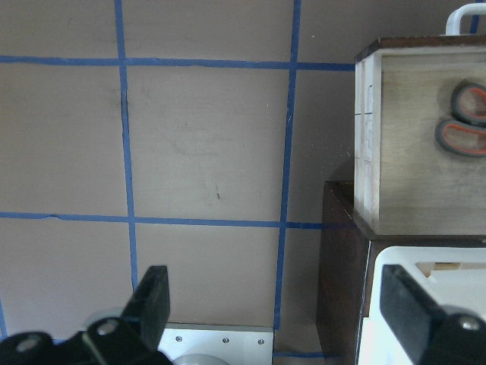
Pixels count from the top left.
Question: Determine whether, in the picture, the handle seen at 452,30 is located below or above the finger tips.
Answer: In the picture, the handle seen at 452,30 is above the finger tips.

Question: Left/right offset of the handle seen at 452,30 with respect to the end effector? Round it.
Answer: That's 18 cm to the right.

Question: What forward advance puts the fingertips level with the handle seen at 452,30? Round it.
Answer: About 23 cm, forward only.

